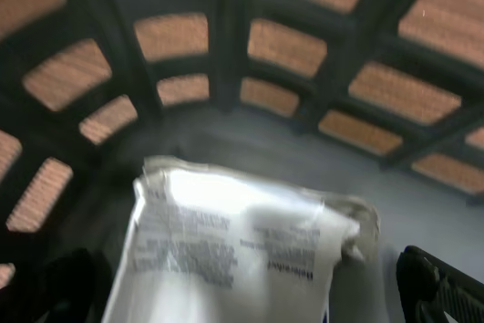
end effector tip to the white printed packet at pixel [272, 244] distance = 1.1 centimeters
